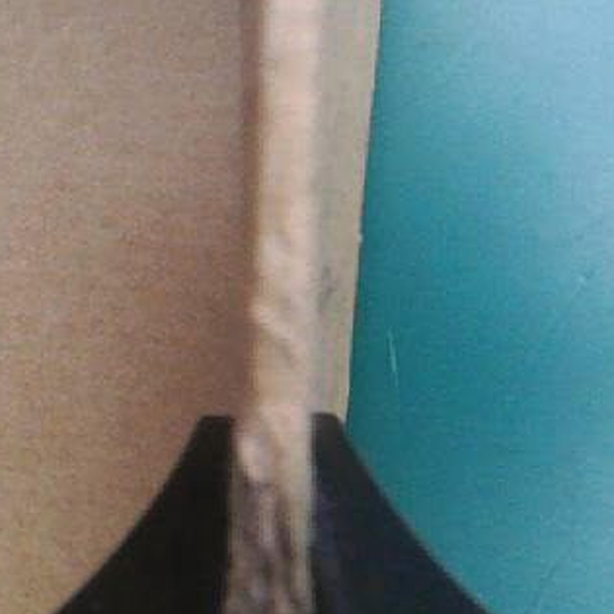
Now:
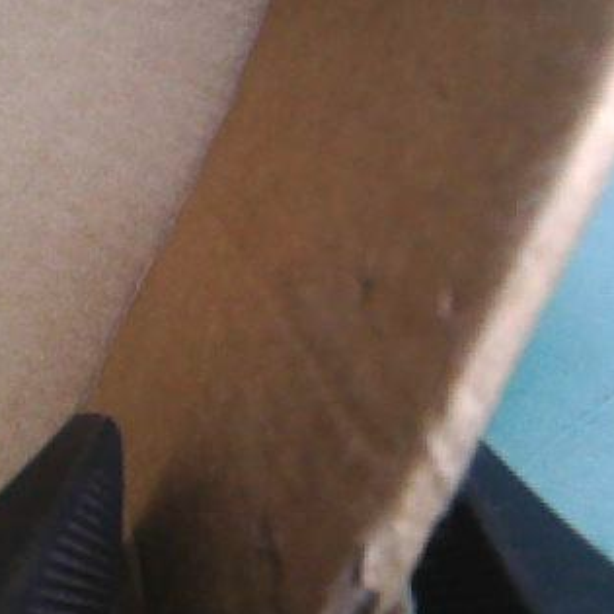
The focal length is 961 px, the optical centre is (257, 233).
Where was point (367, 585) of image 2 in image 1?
moved
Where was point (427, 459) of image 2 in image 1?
moved
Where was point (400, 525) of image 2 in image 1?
moved
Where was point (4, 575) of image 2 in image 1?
on the gripper
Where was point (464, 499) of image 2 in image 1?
on the gripper
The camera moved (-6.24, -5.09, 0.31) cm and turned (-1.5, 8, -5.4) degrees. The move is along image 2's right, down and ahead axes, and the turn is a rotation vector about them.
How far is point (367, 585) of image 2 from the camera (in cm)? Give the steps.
Match in image 1: it moved, so can't triangulate
Depth by eye: about 7.4 cm
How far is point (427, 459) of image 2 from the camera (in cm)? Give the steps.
Match in image 1: it moved, so can't triangulate
Depth by eye: about 7.2 cm
